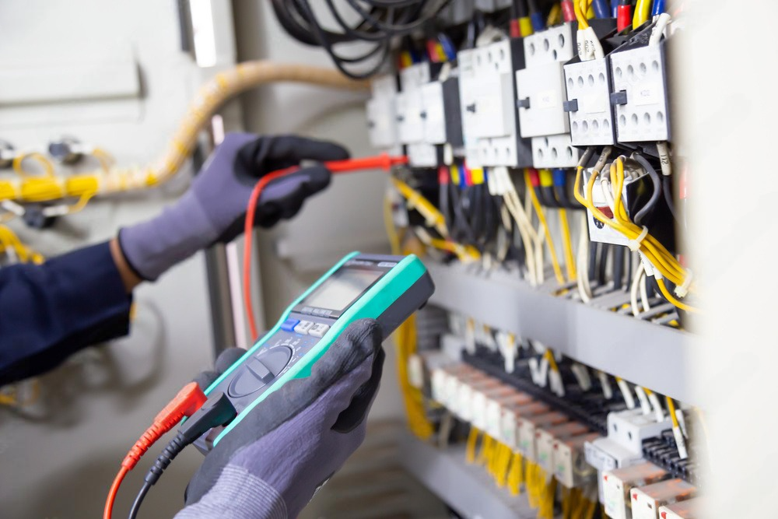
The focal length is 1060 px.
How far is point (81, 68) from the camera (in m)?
1.068
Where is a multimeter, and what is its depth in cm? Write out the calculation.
Pixel: (320, 327)
Edges: (194, 443), (418, 259)
Size in the image = √((418 - 194)² + (443 - 259)²) = 290 px
Physical size ≈ 20.8 cm
Distance from the camera = focal length · physical size / size in the image = 1060 · 20.8 / 290 = 76.0 cm
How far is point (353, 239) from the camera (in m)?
1.212
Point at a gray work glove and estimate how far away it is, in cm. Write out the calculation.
Pixel: (229, 198)
Edges: (127, 257), (331, 142)
Size in the image = √((331 - 127)² + (257 - 142)²) = 234 px
Physical size ≈ 22.1 cm
Distance from the camera = focal length · physical size / size in the image = 1060 · 22.1 / 234 = 100.1 cm
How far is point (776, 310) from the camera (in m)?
0.486
